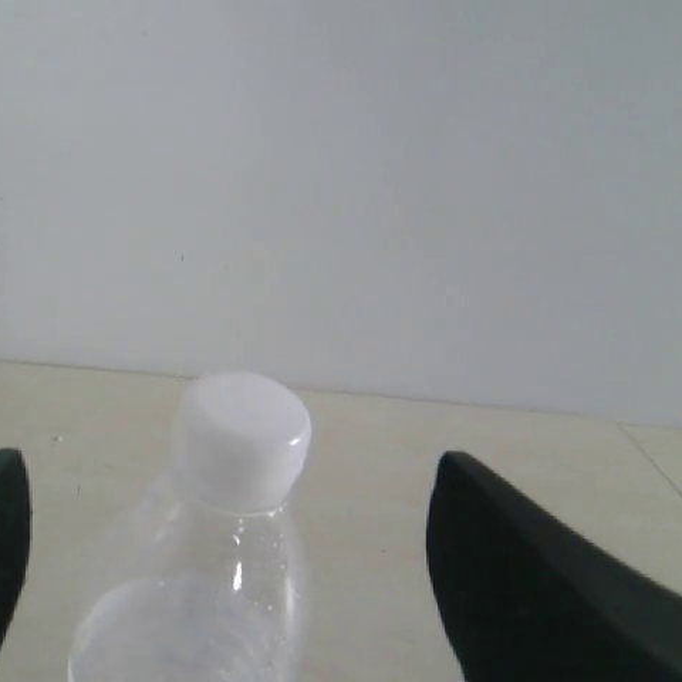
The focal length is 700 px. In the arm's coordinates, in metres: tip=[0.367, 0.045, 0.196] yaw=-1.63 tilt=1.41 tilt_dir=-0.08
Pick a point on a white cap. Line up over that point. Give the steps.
White cap: pixel (243, 438)
Going straight down, the gripper lands: below the image
Gap right in the image ≈ 0.004 m
Gap up in the image ≈ 0.032 m
Image right, in the arm's axes = (cos(yaw), sin(yaw)) = (cos(-1.63), sin(-1.63)) = (-0.059, -0.998)
Image up, in the arm's axes = (-sin(yaw), cos(yaw)) = (0.998, -0.059)
Move = gap right · image right + gap up · image up = 0.004 · (-0.059, -0.998) + 0.032 · (0.998, -0.059) = (0.032, -0.006) m
Target = tip + move = (0.367, 0.045) + (0.032, -0.006) = (0.399, 0.039) m
Length of the move = √(0.032² + (-0.006)²) = 0.033 m
Already lined up (within 0.02 m)? 0.033 ≥ 0.02, so no
